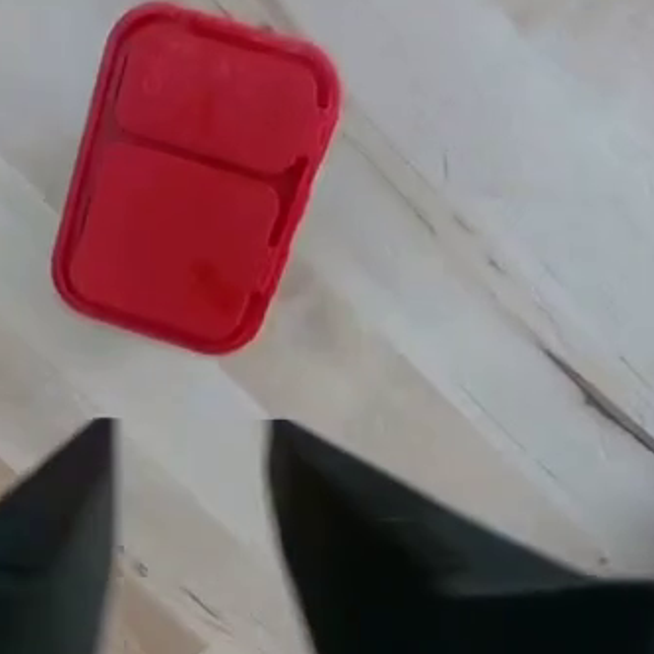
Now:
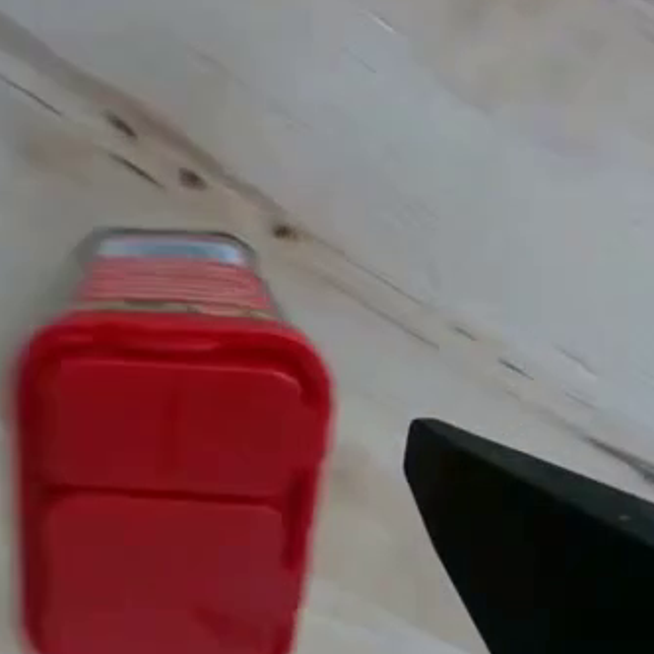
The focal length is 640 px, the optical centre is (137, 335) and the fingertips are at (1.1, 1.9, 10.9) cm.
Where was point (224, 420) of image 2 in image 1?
[256, 101]
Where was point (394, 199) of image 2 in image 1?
[428, 87]
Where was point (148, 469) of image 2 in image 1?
[189, 130]
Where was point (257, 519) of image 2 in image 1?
[260, 195]
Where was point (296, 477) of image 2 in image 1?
[298, 163]
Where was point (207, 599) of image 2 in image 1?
[204, 257]
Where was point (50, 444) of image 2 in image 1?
[122, 92]
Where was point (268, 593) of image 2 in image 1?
[252, 263]
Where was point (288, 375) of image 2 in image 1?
[312, 77]
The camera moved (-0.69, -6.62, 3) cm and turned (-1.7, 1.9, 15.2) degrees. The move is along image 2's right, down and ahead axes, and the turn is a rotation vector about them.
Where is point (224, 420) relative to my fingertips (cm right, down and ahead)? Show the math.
In image 1: (256, 101)
Lens distortion: small
Corrected for the turn = (256, 101) rotated by (1.7, -1.9, -15.2) degrees = (167, 60)
Disparity in y = 60 - 420 = -360 px
Pixels from centre = 60 - 335 = -275 px
Depth = (focal length · move down - pixels from centre · move ahead) / disparity = (640 · (-6.62) - (-275) · 3) / (-360) = (-4236.8 - (-825)) / (-360) = -3411.8 / (-360) = 9.5 cm
Right of the camera = (x - centre x) · depth / focal length = (224 - 137) · 9.5 / 640 = 1.3 cm
Down from the camera = (y - centre y) · depth / focal length = (420 - 335) · 9.5 / 640 = 1.3 cm
From the fingertips = (right, down, depth) - fingertips = (1.3, 1.3, 9.5) - (1.1, 1.9, 10.9) = (0.2, -0.6, -1.4) cm
If I closed now, would that point be between the fingertips? maybe
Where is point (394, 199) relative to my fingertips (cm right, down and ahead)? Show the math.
In image 1: (428, 87)
Lens distortion: small
Corrected for the turn = (428, 87) rotated by (1.7, -1.9, -15.2) degrees = (329, 3)
Disparity in y = 3 - 199 = -196 px
Pixels from centre = 3 - 335 = -332 px
Depth = (focal length · move down - pixels from centre · move ahead) / disparity = (640 · (-6.62) - (-332) · 3) / (-196) = (-4236.8 - (-996)) / (-196) = -3240.8 / (-196) = 16.5 cm
Right of the camera = (x - centre x) · depth / focal length = (394 - 137) · 16.5 / 640 = 6.6 cm
Down from the camera = (y - centre y) · depth / focal length = (199 - 335) · 16.5 / 640 = -3.5 cm
From the fingertips = (right, down, depth) - fingertips = (6.6, -3.5, 16.5) - (1.1, 1.9, 10.9) = (5.5, -5.4, 5.6) cm
If I closed now, would that point be between the fingertips? no
